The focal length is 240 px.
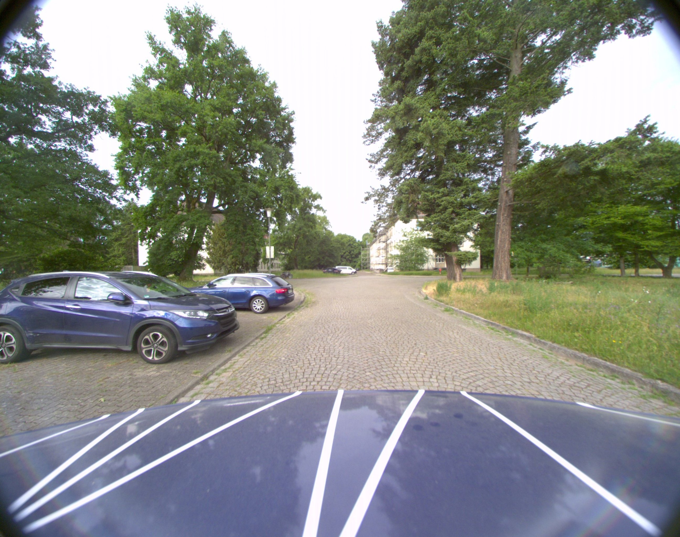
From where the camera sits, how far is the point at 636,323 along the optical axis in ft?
16.7

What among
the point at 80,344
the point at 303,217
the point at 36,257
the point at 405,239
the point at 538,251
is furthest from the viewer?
the point at 303,217

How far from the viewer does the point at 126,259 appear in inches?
2023

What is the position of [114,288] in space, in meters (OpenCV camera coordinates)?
(-4.10, 0.31, 4.32)

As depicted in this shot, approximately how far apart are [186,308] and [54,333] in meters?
1.89

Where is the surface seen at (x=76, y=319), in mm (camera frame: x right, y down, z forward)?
(-4394, 807, 3962)

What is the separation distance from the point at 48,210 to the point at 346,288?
21.5m

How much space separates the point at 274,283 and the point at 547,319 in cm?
859

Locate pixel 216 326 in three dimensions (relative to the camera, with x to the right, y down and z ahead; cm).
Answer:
(-234, 103, 447)

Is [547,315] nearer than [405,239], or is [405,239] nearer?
[547,315]

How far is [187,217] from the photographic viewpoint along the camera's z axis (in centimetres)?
2114

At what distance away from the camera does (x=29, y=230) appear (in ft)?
62.1

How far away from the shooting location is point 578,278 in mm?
16742

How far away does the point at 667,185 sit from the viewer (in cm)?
1655

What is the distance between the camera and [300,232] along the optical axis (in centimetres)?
5581

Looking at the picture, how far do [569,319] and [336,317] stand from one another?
6318 millimetres

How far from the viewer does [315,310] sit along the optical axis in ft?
33.1

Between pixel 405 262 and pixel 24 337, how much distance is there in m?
43.9

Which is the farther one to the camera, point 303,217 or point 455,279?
point 303,217

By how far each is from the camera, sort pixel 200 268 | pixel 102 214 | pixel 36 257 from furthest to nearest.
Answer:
pixel 200 268, pixel 36 257, pixel 102 214

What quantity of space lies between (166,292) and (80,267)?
24.3 m

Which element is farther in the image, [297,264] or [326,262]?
[326,262]

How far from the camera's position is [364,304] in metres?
11.2
